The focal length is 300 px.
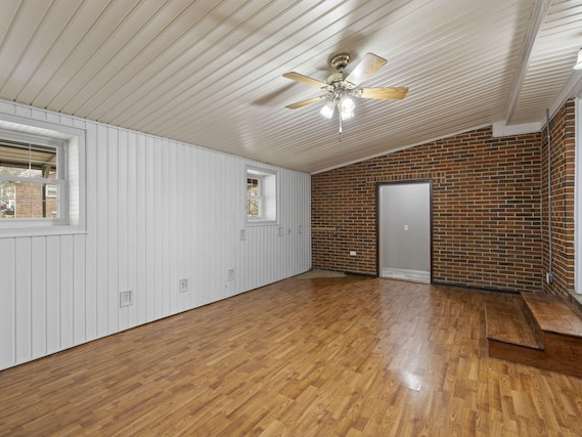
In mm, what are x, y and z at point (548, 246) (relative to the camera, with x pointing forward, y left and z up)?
(4405, -3696, -397)

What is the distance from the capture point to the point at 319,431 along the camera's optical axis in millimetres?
1845

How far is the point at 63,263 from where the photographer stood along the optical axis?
2.96 meters

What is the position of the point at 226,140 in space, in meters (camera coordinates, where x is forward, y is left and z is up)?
(4.20, 0.90, 1.09)

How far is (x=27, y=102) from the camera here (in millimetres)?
2680

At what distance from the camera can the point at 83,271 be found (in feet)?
10.2

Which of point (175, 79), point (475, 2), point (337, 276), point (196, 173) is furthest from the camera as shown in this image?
point (337, 276)

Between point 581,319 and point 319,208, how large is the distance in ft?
15.8

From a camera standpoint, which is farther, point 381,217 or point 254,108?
point 381,217

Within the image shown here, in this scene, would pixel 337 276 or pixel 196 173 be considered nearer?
pixel 196 173

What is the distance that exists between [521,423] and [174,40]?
3324mm

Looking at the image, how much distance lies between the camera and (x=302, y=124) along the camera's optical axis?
394 centimetres

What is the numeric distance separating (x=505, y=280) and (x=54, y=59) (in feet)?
21.2

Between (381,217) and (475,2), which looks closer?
(475,2)

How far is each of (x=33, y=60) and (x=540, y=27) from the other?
11.9 ft

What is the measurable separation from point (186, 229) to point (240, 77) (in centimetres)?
236

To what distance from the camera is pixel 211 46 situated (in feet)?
6.87

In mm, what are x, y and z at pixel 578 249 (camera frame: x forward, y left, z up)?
(3423, -3197, -342)

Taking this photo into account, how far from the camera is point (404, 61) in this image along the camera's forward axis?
2.67m

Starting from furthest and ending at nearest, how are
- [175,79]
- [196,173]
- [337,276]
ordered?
[337,276], [196,173], [175,79]

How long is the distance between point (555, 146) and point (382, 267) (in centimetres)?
358

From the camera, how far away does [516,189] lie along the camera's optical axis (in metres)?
5.06

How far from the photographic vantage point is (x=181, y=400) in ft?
7.04
